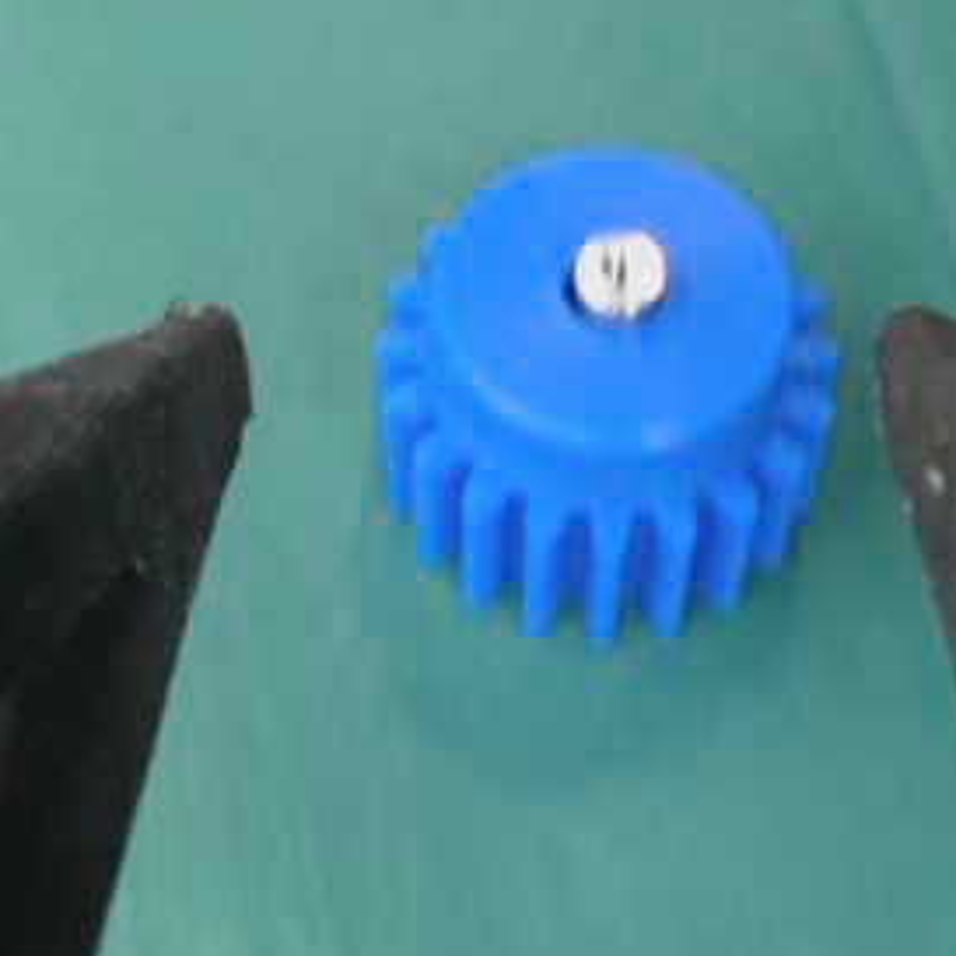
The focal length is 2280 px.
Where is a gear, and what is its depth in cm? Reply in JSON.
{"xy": [604, 351], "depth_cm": 29.7}
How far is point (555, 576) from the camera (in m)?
0.310
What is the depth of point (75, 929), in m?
0.122
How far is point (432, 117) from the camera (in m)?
0.374
